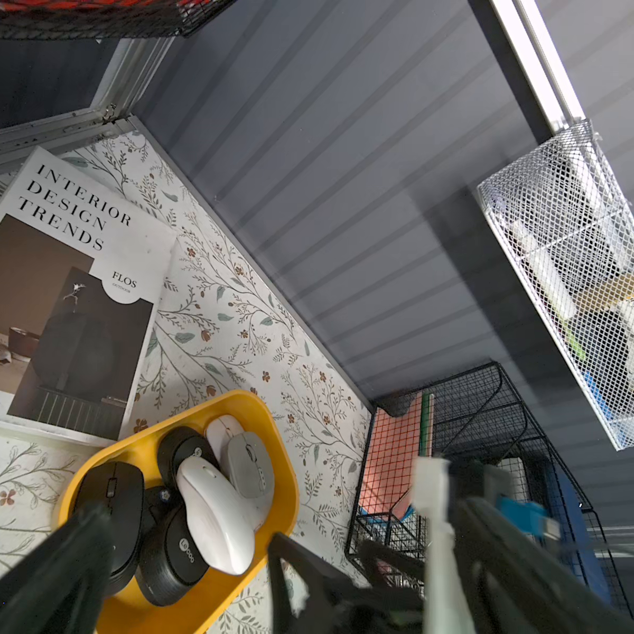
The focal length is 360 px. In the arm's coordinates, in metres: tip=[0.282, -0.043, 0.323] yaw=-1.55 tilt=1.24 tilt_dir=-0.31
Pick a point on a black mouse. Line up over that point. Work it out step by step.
Black mouse: pixel (113, 483)
Going straight down, the gripper lands at: (4, 570)
Gap right in the image ≈ 0.054 m
Gap up in the image ≈ 0.063 m
Image right, in the arm's axes = (cos(yaw), sin(yaw)) = (cos(-1.55), sin(-1.55)) = (0.021, -1.000)
Image up, in the arm's axes = (-sin(yaw), cos(yaw)) = (1.000, 0.021)
Move = gap right × image right + gap up × image up = 0.054 × (0.021, -1.000) + 0.063 × (1.000, 0.021) = (0.064, -0.053) m
Target = tip + move = (0.282, -0.043) + (0.064, -0.053) = (0.346, -0.096) m
Distance to move = √(0.064² + (-0.053)²) = 0.083 m
Lined up to begin with (within 0.02 m)? 0.083 ≥ 0.02, so no
